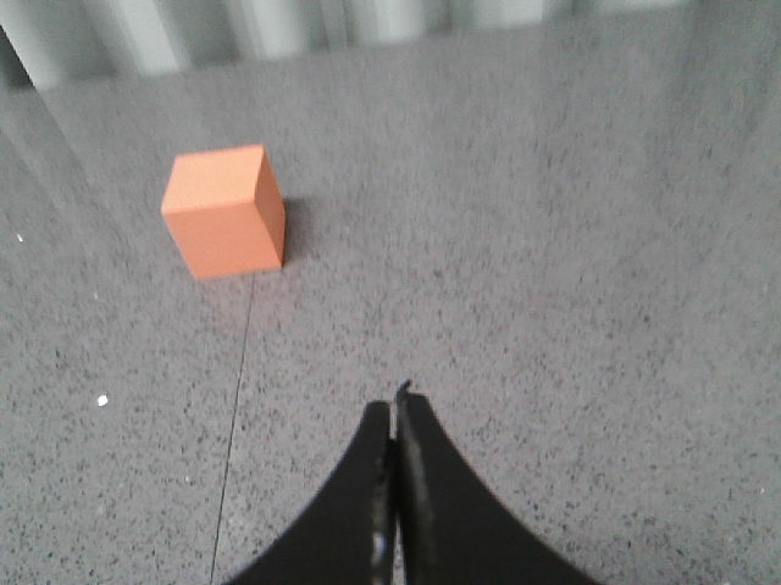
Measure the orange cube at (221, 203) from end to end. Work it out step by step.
Physical size ≈ 8.5 cm
Edges: (214, 150), (232, 274)
Size in pixels = √((232 − 214)² + (274 − 150)²) = 125 px
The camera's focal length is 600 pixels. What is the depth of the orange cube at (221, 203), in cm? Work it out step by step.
Depth = focal length × physical size ÷ size in pixels = 600 × 8.5 ÷ 125 = 40.8 cm
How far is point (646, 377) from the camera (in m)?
0.323
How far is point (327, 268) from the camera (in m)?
0.407
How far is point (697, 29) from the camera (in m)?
0.575
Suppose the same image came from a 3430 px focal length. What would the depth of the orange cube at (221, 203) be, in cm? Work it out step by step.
Depth = focal length × physical size ÷ size in pixels = 3430 × 8.5 ÷ 125 = 233.2 cm
